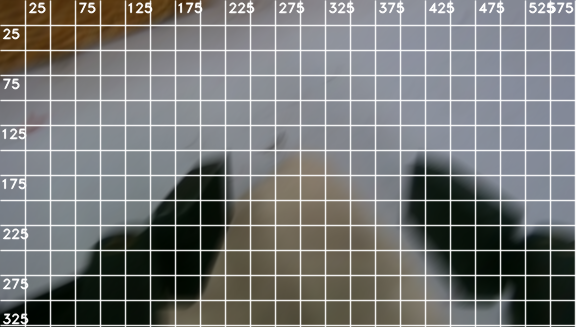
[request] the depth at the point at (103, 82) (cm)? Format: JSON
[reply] {"result_cm": 18.7}
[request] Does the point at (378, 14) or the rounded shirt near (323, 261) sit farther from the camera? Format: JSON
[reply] {"result": "point at (378, 14)"}
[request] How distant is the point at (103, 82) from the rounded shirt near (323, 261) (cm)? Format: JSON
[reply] {"result_cm": 17.1}
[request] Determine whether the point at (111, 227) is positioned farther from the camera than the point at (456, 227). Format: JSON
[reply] {"result": true}
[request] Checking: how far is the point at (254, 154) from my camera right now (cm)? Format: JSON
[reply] {"result_cm": 15.9}
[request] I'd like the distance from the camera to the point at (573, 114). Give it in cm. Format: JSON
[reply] {"result_cm": 16.7}
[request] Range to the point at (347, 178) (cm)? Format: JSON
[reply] {"result_cm": 15.1}
